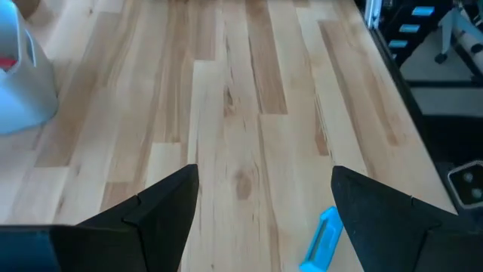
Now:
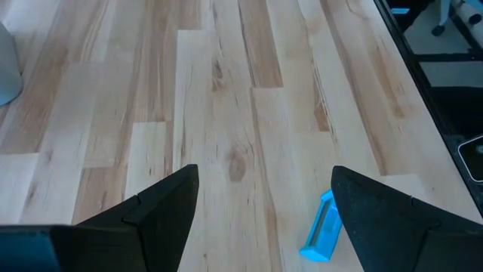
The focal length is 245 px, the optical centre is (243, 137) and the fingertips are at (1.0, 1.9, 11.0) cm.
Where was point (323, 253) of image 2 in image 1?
[320, 267]
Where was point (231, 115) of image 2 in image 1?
[239, 139]
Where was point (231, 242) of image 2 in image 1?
[236, 254]
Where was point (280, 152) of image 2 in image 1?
[283, 173]
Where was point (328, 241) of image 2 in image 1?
[325, 256]
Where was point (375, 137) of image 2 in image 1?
[371, 162]
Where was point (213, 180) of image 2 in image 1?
[222, 198]
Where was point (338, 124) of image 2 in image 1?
[336, 148]
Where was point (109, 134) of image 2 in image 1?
[131, 152]
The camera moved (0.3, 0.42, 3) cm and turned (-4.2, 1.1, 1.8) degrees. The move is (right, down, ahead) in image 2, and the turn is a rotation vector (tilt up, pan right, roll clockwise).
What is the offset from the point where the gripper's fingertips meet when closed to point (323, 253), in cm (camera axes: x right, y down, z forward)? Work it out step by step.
Same point in image 1: (320, 267)
Lens distortion: small
With the camera's turn undone = (320, 267) rotated by (4.2, -1.1, -1.8) degrees = (316, 242)
Parallax in y = 242 − 253 = -11 px
Pixels from centre = 242 − 137 = 105 px
Depth = (focal length × move down − pixels from centre × move ahead) ÷ parallax = (245 × 0.42 − 105 × 3) ÷ (-11) = (102.9 − 315) ÷ (-11) = -212.1 ÷ (-11) = 19.3 cm
Right of the camera = (x − centre x) × depth ÷ focal length = (323 − 243) × 19.3 ÷ 245 = 6.3 cm
Down from the camera = (y − centre y) × depth ÷ focal length = (253 − 137) × 19.3 ÷ 245 = 9.1 cm
From the fingertips = (right, down, depth) − fingertips = (6.3, 9.1, 19.3) − (1.0, 1.9, 11.0) = (5.3, 7.2, 8.3) cm
Between the fingers? no
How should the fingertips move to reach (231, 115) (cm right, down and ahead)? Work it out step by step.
Same point in image 1: (239, 139)
Lens distortion: small
With the camera's turn undone = (239, 139) rotated by (4.2, -1.1, -1.8) degrees = (234, 121)
Parallax in y = 121 − 115 = 6 px, too small to triangulate
Depth by eye ≈ 28.2 cm
Right of the camera = (x − centre x) × depth ÷ focal length = (231 − 243) × 28.2 ÷ 245 = -1.4 cm
Down from the camera = (y − centre y) × depth ÷ focal length = (115 − 137) × 28.2 ÷ 245 = -2.5 cm
From the fingertips = (right, down, depth) − fingertips = (-1.4, -2.5, 28.2) − (1.0, 1.9, 11.0) = (-2.4, -4.4, 17.2) cm
Between the fingers? no
